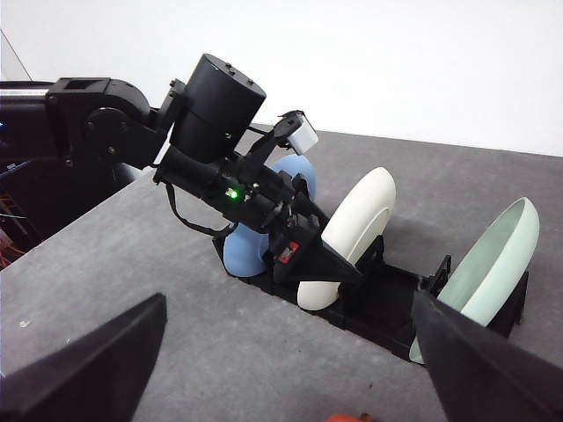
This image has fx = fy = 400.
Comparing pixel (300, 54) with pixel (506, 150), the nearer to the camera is pixel (506, 150).
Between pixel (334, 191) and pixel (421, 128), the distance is 233 millimetres.
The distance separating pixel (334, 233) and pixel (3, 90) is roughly 306 millimetres.
